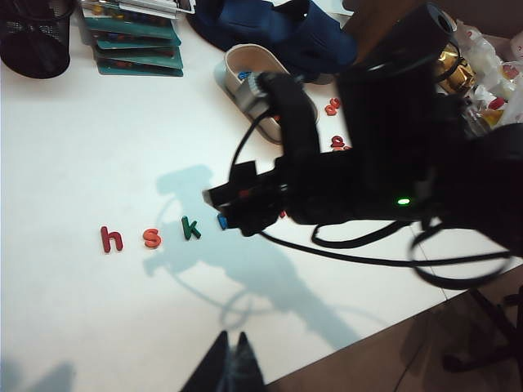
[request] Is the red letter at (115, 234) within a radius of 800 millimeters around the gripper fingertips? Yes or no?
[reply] yes
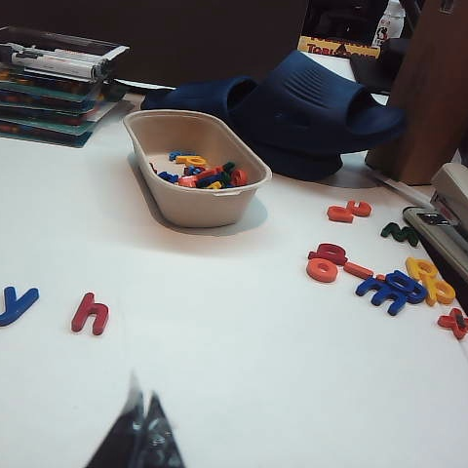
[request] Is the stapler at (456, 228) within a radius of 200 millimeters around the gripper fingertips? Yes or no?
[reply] no
